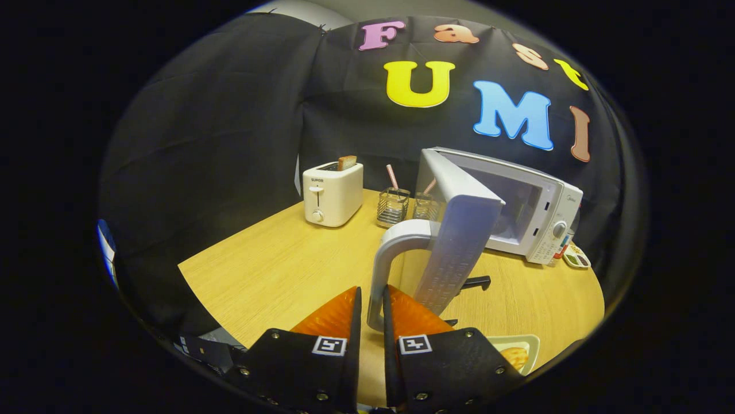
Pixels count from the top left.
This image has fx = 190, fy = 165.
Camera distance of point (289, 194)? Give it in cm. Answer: Its depth is about 91.2 cm.
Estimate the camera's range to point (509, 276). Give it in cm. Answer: It's roughly 31.1 cm from the lens.
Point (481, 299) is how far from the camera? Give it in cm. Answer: 26.4 cm.
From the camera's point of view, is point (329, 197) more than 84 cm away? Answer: No.
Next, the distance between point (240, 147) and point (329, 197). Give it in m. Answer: Approximately 0.521 m.
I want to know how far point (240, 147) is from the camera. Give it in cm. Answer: I'd say 57.5 cm.
